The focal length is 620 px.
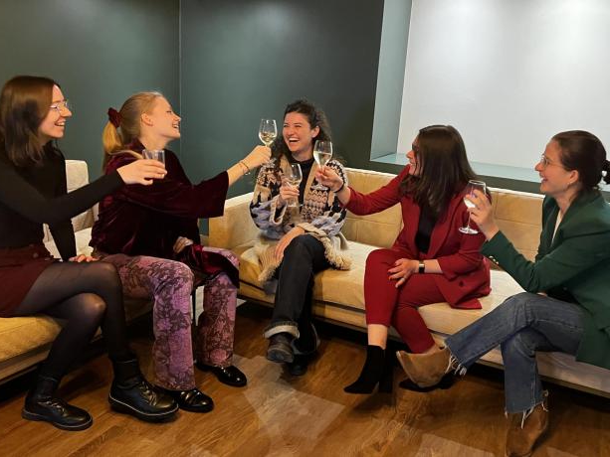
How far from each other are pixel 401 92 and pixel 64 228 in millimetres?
2584

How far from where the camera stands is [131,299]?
8.99 ft

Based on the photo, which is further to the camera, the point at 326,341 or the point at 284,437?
the point at 326,341

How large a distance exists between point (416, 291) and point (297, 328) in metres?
0.53

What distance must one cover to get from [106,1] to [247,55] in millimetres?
973

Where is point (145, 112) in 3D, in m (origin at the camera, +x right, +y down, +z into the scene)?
(-0.66, -0.48, 2.56)

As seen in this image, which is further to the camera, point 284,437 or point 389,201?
point 389,201

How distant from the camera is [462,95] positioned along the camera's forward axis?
408 cm

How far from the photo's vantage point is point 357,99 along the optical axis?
397 cm

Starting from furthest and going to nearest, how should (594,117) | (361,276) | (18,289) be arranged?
1. (594,117)
2. (361,276)
3. (18,289)

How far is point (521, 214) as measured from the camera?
3129mm

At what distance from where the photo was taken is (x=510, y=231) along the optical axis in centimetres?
316

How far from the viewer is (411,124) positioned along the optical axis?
4289 mm

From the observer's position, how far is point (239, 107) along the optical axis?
447 centimetres

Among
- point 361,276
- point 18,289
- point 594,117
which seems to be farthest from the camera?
point 594,117

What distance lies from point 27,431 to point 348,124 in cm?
262

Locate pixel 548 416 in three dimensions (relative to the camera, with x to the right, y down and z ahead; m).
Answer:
(1.01, 0.78, 2.54)

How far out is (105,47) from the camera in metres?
4.01

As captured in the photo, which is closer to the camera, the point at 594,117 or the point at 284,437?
the point at 284,437

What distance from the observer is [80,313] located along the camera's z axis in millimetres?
2235

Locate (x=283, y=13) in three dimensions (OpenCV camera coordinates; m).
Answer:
(-0.15, -1.45, 4.14)

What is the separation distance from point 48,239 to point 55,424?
1105mm

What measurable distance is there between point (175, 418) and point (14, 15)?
241cm
